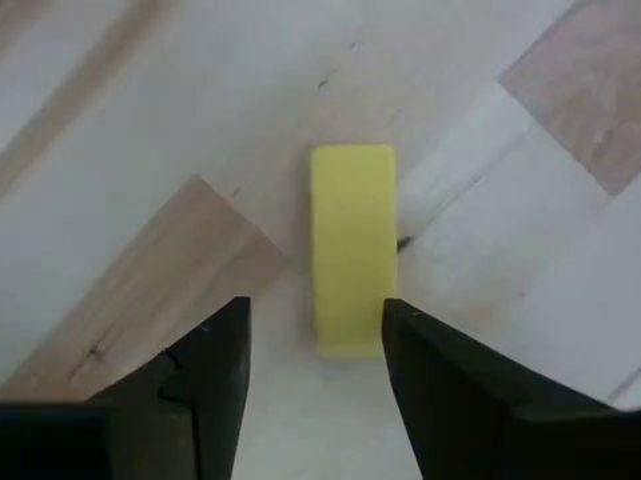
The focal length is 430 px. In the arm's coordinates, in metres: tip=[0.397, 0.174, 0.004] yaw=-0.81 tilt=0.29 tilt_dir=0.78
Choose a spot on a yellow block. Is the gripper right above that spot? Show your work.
Yellow block: at (354, 239)
Going straight down, the gripper lands at: (317, 310)
Offset right in the picture ~ 0.009 m
Offset up in the picture ~ 0.019 m
Picture right, in the arm's axes = (cos(yaw), sin(yaw)) = (cos(-0.81), sin(-0.81)) = (0.689, -0.724)
Picture up, in the arm's axes = (-sin(yaw), cos(yaw)) = (0.724, 0.689)
Move = offset right * picture right + offset up * picture up = 0.009 * (0.689, -0.724) + 0.019 * (0.724, 0.689) = (0.020, 0.007) m
Goal = tip + move = (0.397, 0.174) + (0.020, 0.007) = (0.417, 0.181) m
Length of the move = sqrt(0.020**2 + 0.007**2) = 0.021 m
Lined up (within 0.02 m)? 0.021 >= 0.02, so no
